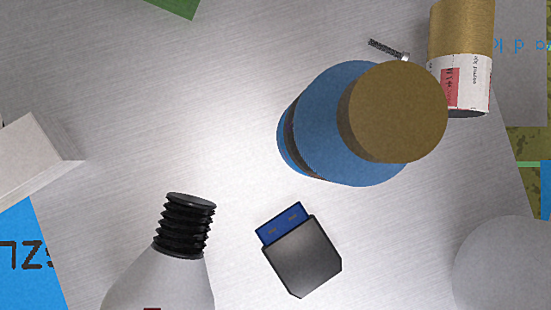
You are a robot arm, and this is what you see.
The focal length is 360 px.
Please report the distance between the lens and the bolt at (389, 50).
Roughly 0.212 m.
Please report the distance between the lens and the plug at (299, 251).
Roughly 0.201 m.
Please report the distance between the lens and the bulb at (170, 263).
Roughly 0.162 m.
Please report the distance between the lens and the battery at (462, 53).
Roughly 0.189 m.
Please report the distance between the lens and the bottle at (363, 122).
Roughly 0.103 m.
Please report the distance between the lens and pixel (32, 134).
Roughly 0.170 m.
